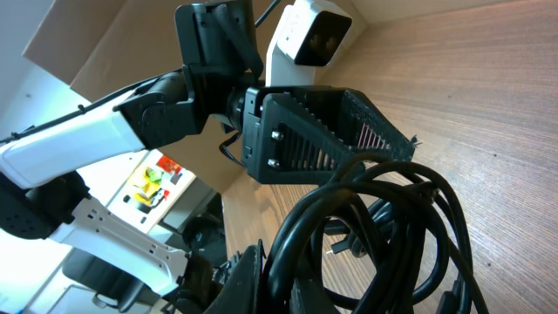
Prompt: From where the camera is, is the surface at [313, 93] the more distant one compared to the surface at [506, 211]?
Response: no

